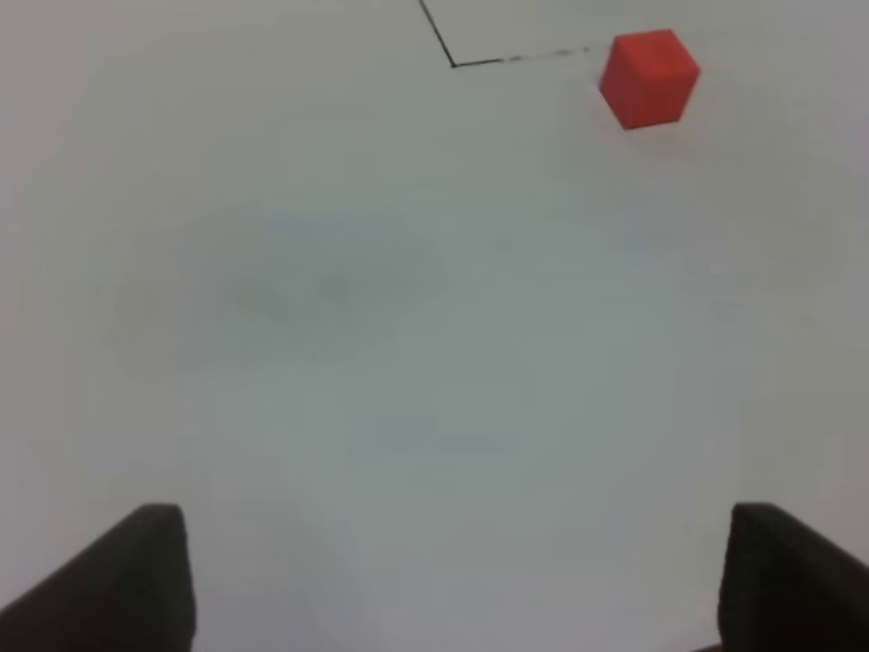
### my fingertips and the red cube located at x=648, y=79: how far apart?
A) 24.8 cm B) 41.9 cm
B

